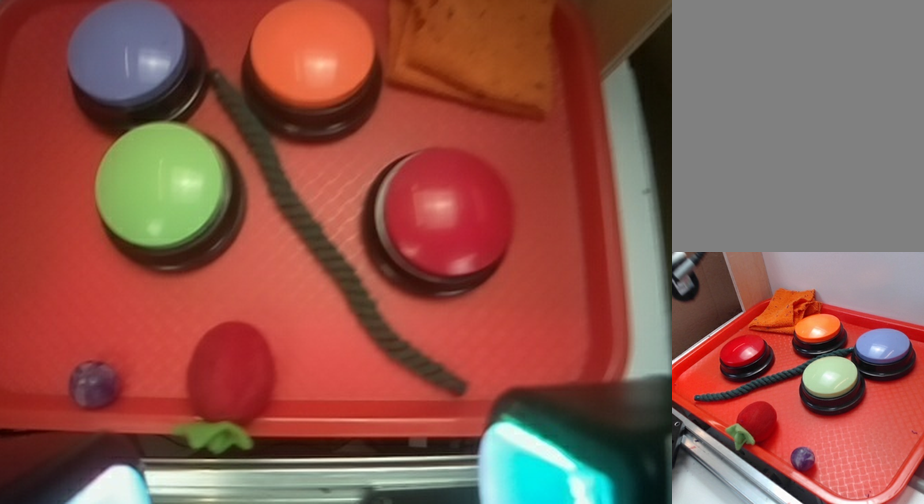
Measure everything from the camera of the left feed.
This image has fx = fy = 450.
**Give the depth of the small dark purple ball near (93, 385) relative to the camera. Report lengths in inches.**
9.2 in.

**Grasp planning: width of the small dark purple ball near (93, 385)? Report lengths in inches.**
1.0 in.

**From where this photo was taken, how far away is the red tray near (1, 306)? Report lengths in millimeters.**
260 mm.

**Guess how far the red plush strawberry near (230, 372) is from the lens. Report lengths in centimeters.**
22.3 cm.

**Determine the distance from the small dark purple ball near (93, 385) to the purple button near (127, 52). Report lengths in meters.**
0.190 m.

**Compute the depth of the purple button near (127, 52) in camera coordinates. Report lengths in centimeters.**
25.3 cm.

